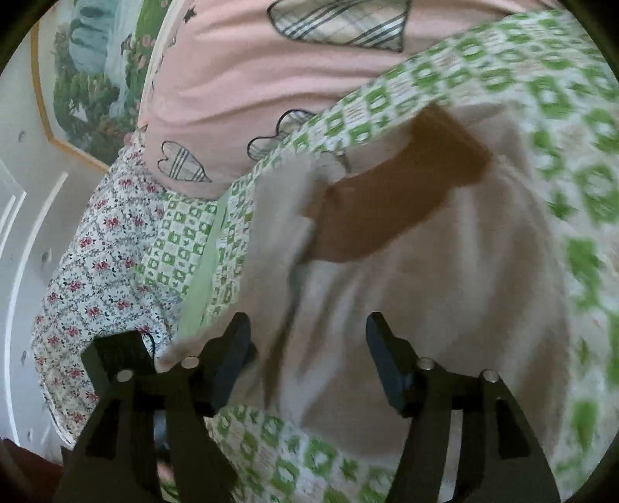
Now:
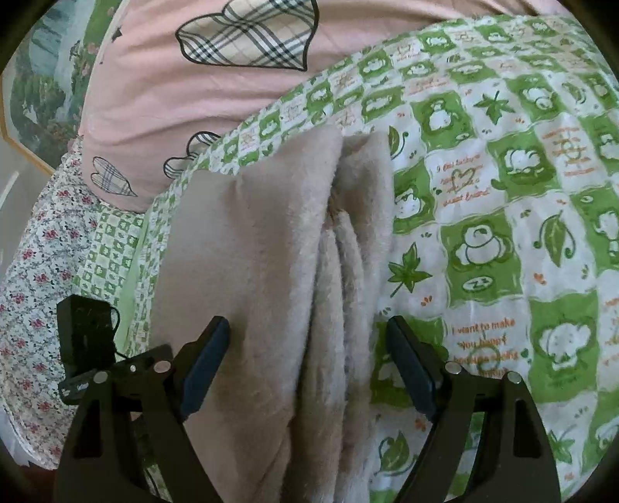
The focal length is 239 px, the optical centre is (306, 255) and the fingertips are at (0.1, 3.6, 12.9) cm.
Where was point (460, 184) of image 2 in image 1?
[575, 143]
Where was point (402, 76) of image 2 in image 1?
[501, 61]
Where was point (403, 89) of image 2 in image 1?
[510, 71]
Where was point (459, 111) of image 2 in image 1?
[558, 91]
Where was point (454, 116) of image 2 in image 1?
[557, 95]
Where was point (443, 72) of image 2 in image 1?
[533, 59]
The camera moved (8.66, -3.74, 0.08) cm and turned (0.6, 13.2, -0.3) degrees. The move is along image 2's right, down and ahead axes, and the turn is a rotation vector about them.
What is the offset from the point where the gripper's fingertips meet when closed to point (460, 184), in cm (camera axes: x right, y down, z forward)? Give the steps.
Match in image 1: (575, 143)
Lens distortion: too large to triangulate
Depth by eye ≈ 10.9 cm
Right of the camera ≈ 8.6 cm
Down from the camera ≈ -4.0 cm
From the fingertips = (right, down, depth) − fingertips = (8.6, -4.0, 10.9) − (0.1, 3.6, 12.9) = (8.5, -7.6, -2.0) cm
Between the fingers? no
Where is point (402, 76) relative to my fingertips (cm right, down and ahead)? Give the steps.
Match in image 1: (501, 61)
Lens distortion: too large to triangulate
Depth by eye ≈ 16.5 cm
Right of the camera ≈ 9.1 cm
Down from the camera ≈ -16.9 cm
From the fingertips = (right, down, depth) − fingertips = (9.1, -16.9, 16.5) − (0.1, 3.6, 12.9) = (9.0, -20.5, 3.6) cm
Between the fingers? no
